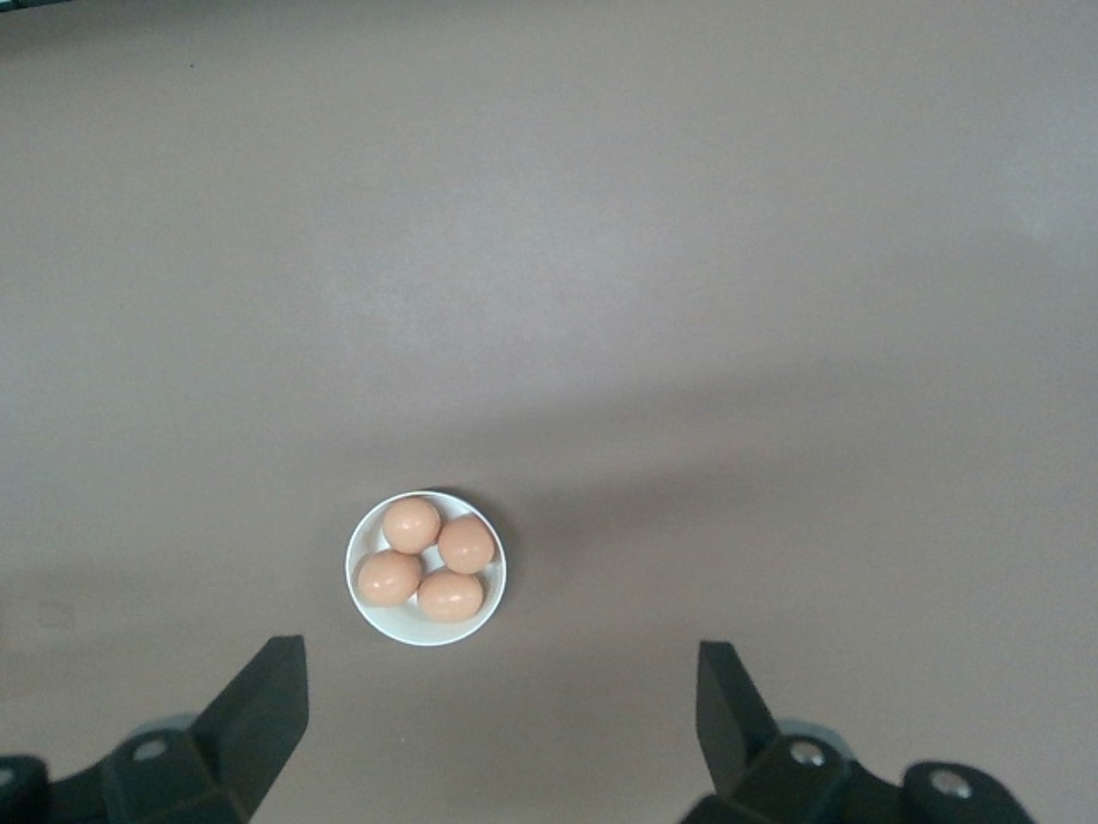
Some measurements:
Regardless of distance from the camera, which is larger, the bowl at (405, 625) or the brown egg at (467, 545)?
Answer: bowl
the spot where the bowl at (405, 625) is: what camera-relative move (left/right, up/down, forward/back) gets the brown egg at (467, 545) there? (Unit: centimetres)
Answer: 5.0 to the left, then 6.6 down, then 2.3 forward
